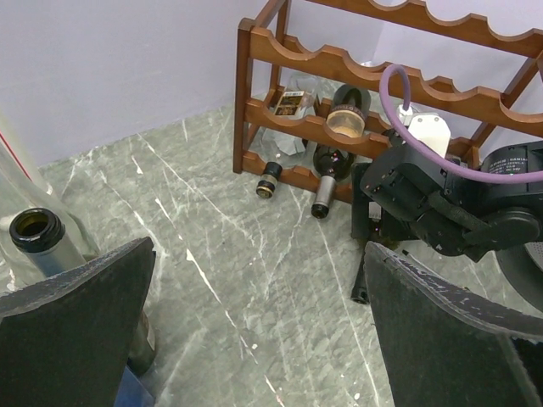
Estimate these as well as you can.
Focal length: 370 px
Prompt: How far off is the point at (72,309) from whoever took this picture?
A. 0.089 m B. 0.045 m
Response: A

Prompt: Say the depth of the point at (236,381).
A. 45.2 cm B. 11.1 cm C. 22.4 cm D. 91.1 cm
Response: A

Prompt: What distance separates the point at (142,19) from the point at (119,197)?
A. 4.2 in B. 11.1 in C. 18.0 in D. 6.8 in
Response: B

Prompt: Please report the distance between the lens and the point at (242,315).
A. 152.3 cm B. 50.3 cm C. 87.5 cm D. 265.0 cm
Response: B

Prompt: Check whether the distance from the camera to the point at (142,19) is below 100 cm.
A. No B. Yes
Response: B

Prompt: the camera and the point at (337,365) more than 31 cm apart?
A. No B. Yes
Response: B

